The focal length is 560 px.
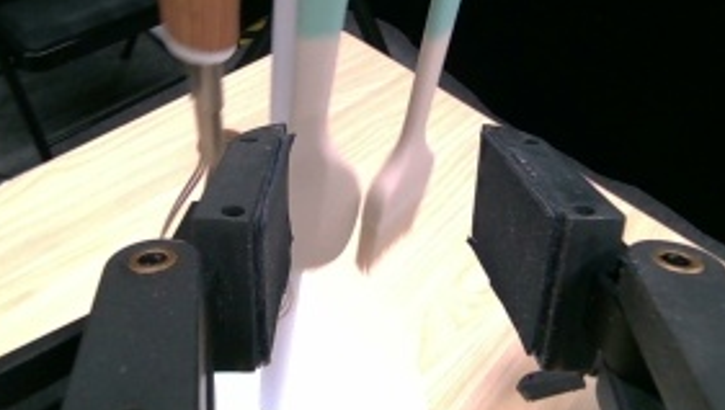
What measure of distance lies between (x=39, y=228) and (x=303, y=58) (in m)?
0.400

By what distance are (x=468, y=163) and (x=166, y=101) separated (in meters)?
1.159

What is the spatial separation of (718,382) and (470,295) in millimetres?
421

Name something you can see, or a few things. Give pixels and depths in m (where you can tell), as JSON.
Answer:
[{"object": "teal-handled spoon", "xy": [323, 184], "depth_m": 0.174}, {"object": "teal-handled spatula", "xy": [398, 199]}]

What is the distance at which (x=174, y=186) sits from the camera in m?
0.498

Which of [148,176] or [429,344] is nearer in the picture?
[429,344]

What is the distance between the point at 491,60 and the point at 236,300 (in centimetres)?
141.9

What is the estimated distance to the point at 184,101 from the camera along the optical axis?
57.4 centimetres

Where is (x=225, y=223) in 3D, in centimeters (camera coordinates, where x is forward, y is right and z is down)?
(7.8, -1.9, 0.2)

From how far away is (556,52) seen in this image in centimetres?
126.9

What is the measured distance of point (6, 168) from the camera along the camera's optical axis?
1270 mm

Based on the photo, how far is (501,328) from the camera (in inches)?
17.86

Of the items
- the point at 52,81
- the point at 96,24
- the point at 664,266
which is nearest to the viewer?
the point at 664,266

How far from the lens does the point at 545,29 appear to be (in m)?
1.258

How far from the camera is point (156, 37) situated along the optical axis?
167.4 centimetres

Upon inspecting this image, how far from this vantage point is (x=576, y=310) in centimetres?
8.6

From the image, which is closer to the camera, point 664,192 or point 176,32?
point 176,32

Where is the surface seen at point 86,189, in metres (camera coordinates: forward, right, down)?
(0.481, -0.240, -0.014)
